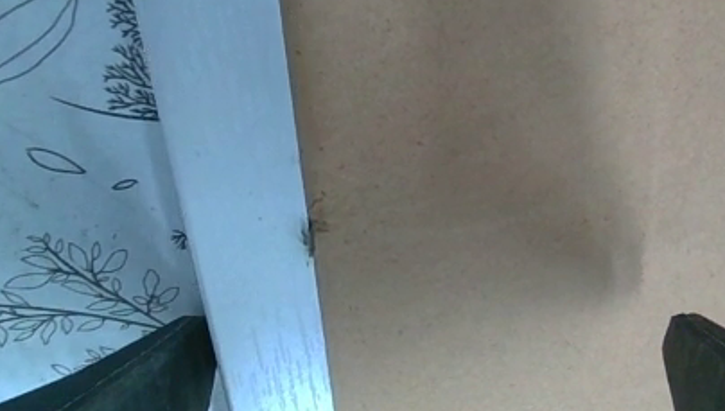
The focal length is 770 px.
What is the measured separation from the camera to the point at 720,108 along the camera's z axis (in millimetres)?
156

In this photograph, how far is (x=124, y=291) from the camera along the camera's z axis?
14.7 centimetres

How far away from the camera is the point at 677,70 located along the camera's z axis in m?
0.150

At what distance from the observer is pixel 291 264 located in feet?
0.468

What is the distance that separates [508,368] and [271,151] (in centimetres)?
7.7

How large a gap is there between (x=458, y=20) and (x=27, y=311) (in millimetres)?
92

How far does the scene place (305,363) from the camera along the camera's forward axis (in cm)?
15.3

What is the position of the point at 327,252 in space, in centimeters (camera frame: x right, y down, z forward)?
(-0.6, 0.9, 14.7)

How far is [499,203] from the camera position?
0.499 ft

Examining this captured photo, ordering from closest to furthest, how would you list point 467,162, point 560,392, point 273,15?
point 273,15 → point 467,162 → point 560,392

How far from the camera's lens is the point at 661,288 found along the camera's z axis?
0.173 m

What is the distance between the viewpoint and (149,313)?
5.92 inches

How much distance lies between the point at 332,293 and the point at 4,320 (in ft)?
0.189

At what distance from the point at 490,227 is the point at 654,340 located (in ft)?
0.193

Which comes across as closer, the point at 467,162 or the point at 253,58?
the point at 253,58

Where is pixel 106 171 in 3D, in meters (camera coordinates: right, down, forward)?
(-0.042, -0.006, 0.135)

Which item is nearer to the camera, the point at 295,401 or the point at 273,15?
the point at 273,15

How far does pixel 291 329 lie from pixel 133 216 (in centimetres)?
3.5

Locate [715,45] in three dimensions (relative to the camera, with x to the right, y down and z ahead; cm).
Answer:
(7.2, -3.2, 15.0)

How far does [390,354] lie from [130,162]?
0.064 meters

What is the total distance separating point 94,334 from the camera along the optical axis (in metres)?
0.149

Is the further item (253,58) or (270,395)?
(270,395)

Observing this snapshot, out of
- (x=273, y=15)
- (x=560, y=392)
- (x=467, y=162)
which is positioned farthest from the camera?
(x=560, y=392)
